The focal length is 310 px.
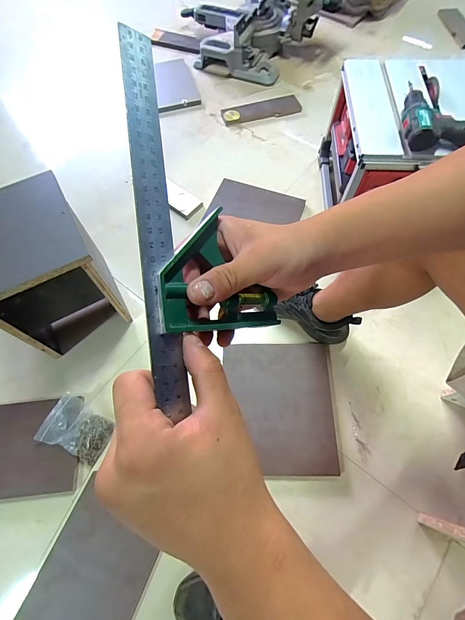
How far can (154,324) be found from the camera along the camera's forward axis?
202mm

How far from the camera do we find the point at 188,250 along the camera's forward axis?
21.7 centimetres

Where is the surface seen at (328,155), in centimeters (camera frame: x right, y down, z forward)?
(32.8, -52.4, 106.7)

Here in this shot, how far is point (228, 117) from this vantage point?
1.187 metres

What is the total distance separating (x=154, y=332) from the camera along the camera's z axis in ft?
0.661

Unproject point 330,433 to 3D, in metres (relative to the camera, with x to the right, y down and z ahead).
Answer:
(0.226, 0.285, 0.727)

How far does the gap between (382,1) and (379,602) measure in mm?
2294

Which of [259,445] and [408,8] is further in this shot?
[408,8]

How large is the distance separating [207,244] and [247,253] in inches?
1.31

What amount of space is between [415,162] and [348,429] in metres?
0.619

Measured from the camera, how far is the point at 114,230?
1.030 meters

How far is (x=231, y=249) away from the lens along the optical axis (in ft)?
0.795

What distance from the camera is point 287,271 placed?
226mm

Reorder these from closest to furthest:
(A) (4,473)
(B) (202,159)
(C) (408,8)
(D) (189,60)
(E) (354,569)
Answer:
(E) (354,569) → (A) (4,473) → (B) (202,159) → (D) (189,60) → (C) (408,8)

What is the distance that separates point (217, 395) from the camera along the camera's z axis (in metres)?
0.191

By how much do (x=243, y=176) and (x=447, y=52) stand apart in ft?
4.168

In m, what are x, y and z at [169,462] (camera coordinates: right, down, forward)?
(-0.031, 0.075, 0.155)

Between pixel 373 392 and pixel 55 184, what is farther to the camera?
pixel 373 392

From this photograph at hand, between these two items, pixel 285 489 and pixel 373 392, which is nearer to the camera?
pixel 285 489

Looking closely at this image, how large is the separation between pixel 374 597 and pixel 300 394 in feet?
1.309

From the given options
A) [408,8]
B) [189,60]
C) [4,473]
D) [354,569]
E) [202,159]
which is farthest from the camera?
[408,8]

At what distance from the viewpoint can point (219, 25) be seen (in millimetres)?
1381

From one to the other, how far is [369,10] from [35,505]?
2.317 m
